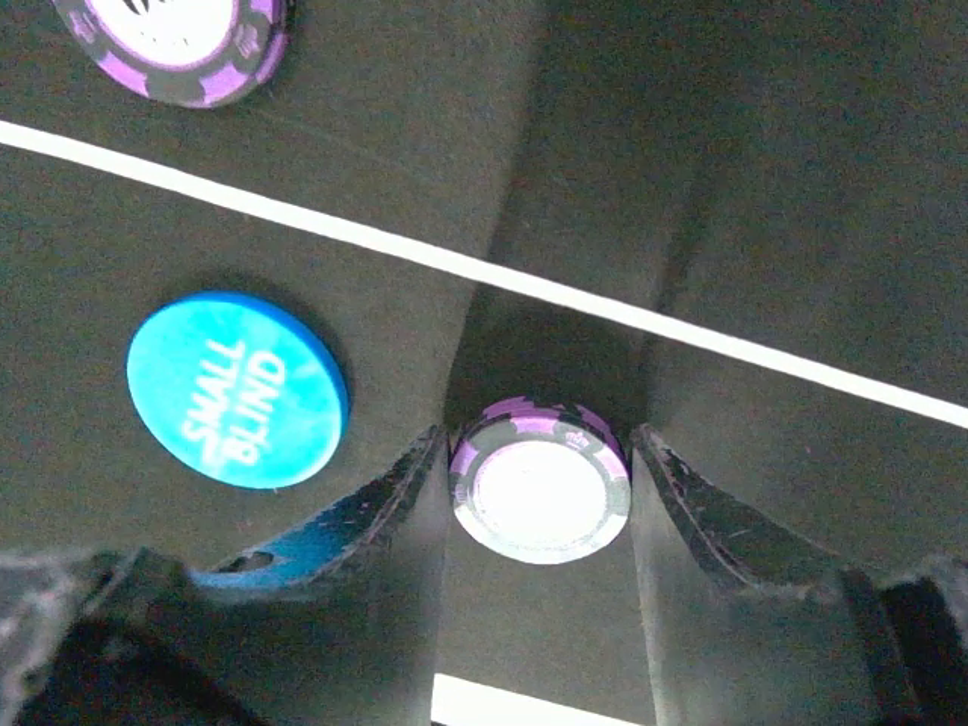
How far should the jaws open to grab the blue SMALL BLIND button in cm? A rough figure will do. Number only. 5
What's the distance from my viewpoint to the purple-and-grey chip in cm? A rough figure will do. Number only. 14
